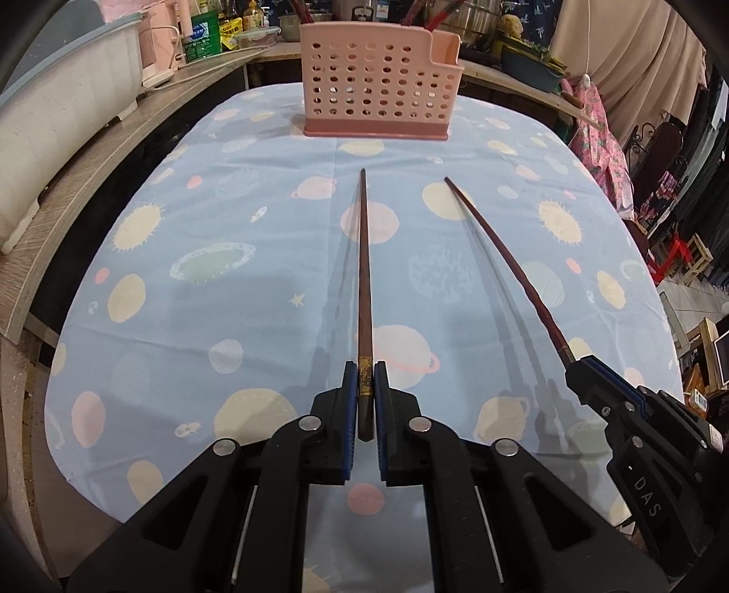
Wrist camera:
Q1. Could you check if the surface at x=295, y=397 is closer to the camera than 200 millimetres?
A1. Yes

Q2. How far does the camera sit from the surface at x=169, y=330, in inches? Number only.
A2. 6.5

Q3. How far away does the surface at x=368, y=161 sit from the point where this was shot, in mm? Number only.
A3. 268

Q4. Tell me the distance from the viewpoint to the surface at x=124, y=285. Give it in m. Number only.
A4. 0.179

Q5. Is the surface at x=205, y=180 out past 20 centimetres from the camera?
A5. Yes

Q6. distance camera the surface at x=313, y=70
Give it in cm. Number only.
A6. 22.9

